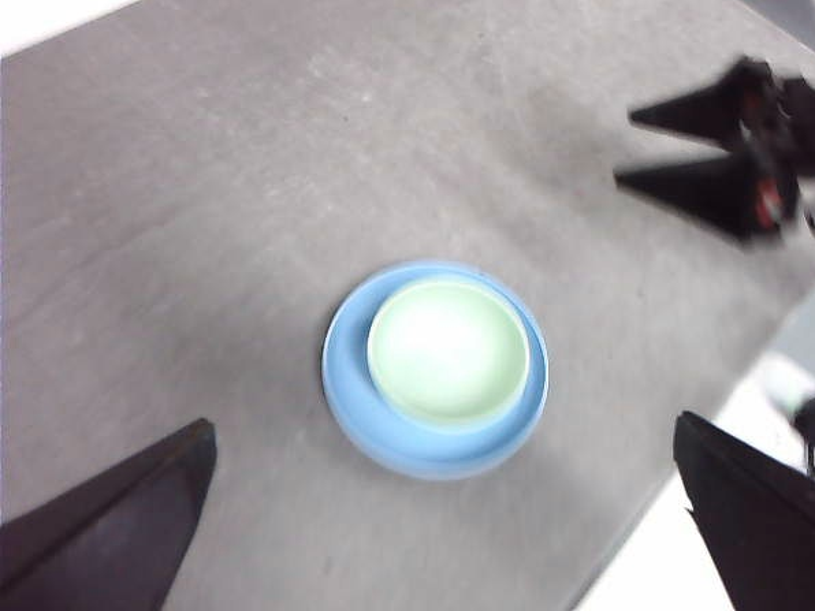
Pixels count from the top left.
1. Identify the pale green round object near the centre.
It is a small bowl.
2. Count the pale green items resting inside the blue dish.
One
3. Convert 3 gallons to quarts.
3 gallons is equal to 12 quarts.
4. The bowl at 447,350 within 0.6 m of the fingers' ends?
yes
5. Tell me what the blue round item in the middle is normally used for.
Holding or serving food
